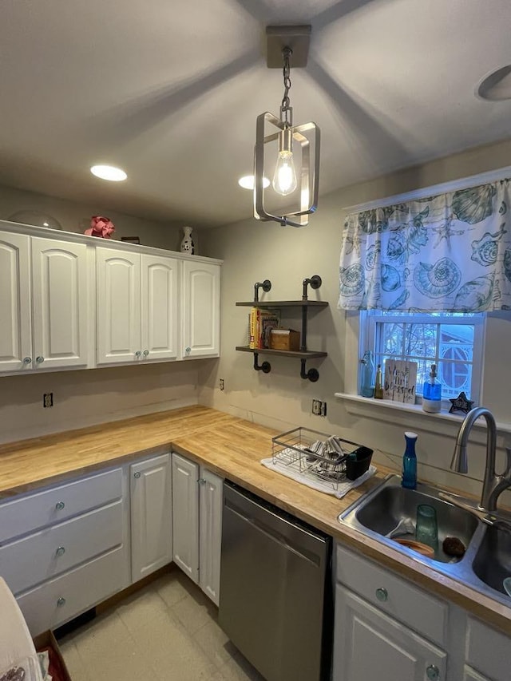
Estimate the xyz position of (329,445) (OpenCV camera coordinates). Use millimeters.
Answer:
(380, 538, 1681)

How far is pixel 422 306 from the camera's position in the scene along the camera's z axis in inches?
61.7

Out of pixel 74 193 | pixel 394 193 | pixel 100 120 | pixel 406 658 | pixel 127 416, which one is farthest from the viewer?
pixel 127 416

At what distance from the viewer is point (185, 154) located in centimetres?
152

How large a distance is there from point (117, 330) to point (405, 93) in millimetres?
1882

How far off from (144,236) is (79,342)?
1.03 meters

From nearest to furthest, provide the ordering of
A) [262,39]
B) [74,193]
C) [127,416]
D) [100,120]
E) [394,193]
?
[262,39]
[100,120]
[394,193]
[74,193]
[127,416]

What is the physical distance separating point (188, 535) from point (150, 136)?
2.11m

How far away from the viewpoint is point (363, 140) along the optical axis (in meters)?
1.38

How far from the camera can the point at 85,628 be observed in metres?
1.77

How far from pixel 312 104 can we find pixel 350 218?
2.47 feet

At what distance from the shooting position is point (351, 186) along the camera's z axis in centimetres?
185

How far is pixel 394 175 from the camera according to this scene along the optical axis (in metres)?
1.68

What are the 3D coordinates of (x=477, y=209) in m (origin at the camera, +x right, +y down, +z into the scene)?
(0.95, -0.56, 1.41)

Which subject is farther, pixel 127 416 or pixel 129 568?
pixel 127 416

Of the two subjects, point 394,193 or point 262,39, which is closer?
point 262,39

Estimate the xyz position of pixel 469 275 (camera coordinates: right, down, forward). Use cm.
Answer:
(93, -28, 142)

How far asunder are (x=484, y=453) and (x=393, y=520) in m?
0.50

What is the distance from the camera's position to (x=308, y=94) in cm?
111

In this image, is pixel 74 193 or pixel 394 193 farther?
pixel 74 193

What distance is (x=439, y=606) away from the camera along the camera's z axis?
3.29 ft

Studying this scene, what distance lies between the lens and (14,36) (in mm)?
884

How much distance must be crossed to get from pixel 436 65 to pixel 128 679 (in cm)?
270
